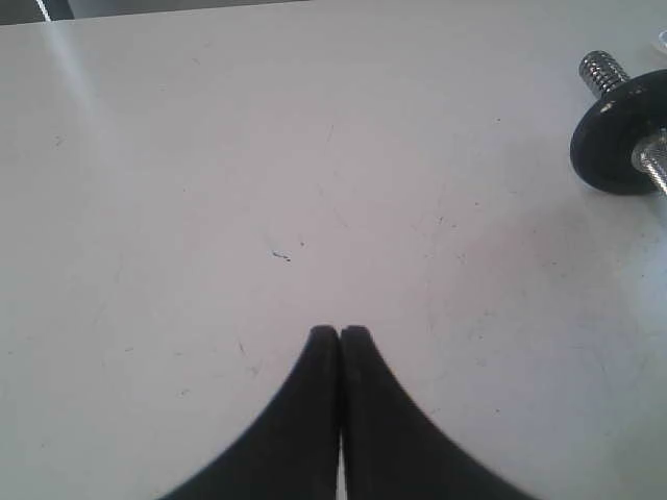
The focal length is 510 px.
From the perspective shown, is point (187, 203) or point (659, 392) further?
point (187, 203)

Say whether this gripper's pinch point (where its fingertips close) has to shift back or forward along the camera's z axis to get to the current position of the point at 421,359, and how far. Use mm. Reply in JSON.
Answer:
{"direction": "forward", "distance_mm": 135}

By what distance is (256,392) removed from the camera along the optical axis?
0.819ft

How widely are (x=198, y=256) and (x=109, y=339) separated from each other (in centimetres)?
6.9

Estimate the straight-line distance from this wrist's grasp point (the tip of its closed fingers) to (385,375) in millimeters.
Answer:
29

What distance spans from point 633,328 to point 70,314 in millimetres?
304

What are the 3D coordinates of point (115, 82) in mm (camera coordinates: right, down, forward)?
(-215, -143, 512)

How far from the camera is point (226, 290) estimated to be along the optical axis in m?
0.299

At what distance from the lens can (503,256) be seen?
30.2 centimetres

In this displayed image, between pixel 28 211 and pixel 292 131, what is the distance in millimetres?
202

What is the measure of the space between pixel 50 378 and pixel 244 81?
321 millimetres

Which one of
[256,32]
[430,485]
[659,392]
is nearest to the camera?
[430,485]

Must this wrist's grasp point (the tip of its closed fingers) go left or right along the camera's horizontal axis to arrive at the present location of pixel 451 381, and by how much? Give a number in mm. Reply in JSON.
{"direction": "right", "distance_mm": 55}

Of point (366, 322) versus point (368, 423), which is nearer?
point (368, 423)

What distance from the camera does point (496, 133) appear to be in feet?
1.305

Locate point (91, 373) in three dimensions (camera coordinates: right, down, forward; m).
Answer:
(-0.124, 0.075, 0.267)

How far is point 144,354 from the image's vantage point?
0.893 feet

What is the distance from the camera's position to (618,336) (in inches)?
10.15

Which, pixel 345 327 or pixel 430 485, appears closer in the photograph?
pixel 430 485

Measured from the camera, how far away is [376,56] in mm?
517

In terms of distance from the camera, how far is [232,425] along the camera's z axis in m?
0.240

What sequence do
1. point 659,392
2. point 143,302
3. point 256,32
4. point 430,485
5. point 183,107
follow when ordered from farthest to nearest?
1. point 256,32
2. point 183,107
3. point 143,302
4. point 659,392
5. point 430,485

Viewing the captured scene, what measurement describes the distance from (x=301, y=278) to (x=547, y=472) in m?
0.155

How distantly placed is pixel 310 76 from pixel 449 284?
0.939ft

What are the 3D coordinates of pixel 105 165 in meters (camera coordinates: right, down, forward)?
(-0.177, -0.049, 0.404)

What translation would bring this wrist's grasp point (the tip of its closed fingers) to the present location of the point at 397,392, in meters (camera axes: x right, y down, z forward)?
(0.009, -0.005, -0.035)

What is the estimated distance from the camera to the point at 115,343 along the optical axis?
0.916ft
